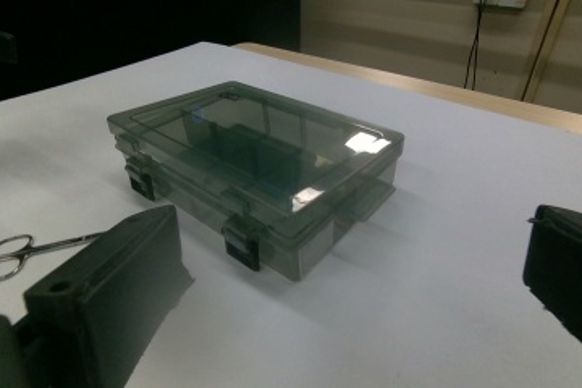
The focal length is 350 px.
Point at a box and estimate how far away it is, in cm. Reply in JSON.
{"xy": [261, 170], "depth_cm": 28.8}
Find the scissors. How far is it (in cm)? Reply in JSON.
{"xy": [18, 246], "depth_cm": 24.6}
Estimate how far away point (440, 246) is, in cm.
23.9
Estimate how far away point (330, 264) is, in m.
0.230
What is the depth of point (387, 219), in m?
0.262
